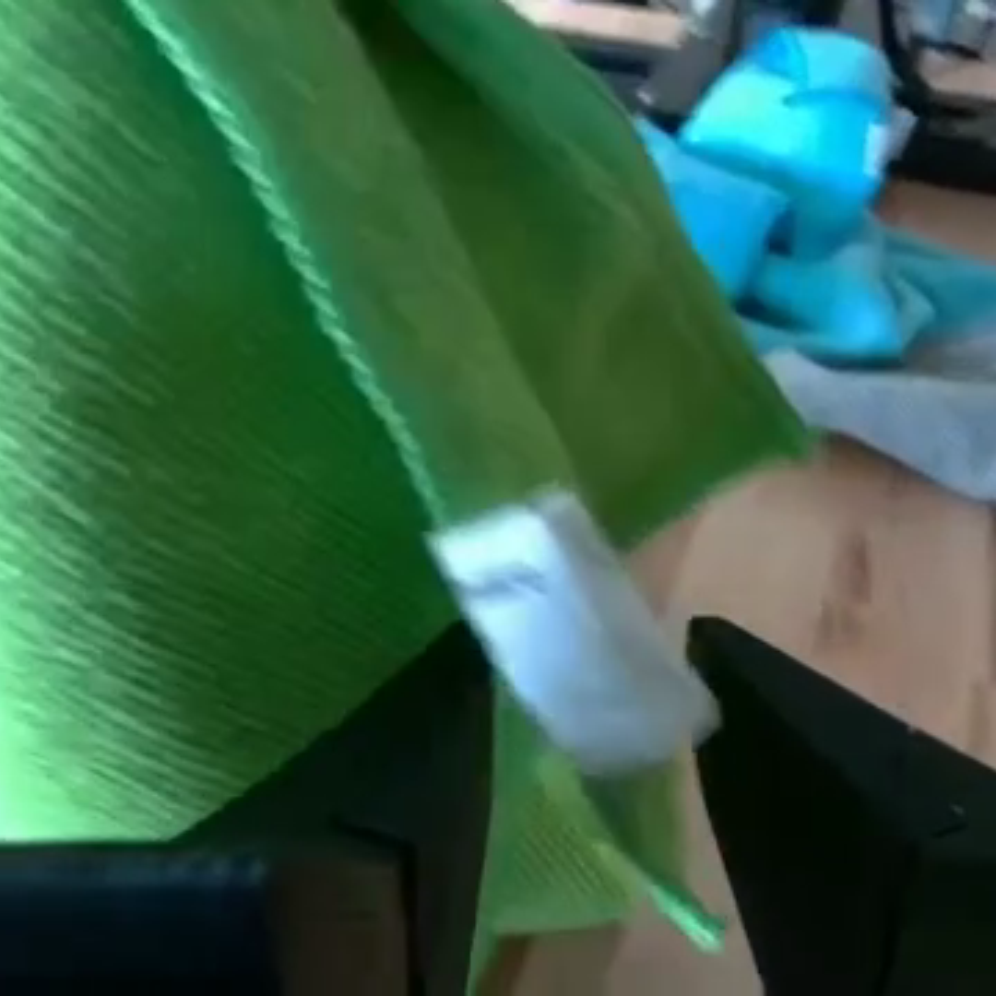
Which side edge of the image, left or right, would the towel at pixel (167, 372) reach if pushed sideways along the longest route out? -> right
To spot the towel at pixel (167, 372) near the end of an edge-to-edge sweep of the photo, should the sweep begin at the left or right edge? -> right
